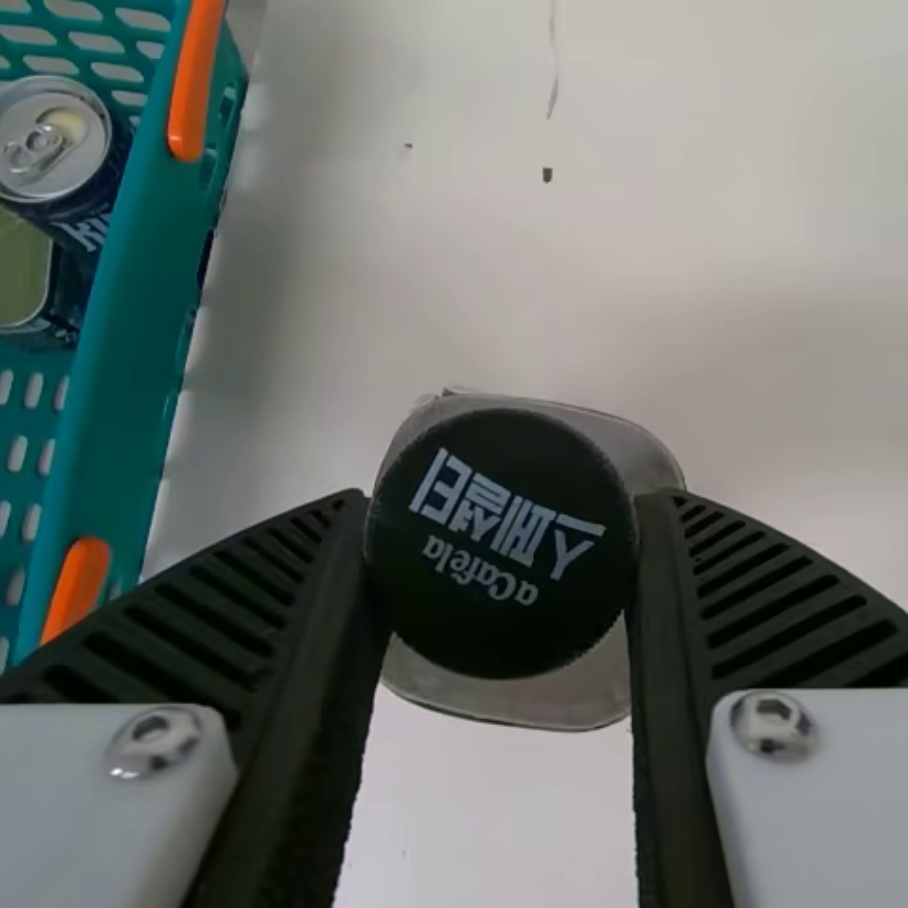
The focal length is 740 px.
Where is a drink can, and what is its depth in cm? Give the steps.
Position in the image: (48, 150)
Endpoints: (16, 213), (103, 104)
Span in pixels = √((103 - 16)² + (213 - 104)²) = 139 px
Actual span ≈ 5.4 cm
Distance = focal length · actual span / span in pixels = 740 · 5.4 / 139 = 28.7 cm
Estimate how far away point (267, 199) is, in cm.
29.7
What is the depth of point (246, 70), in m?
0.309
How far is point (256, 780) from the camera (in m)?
0.070
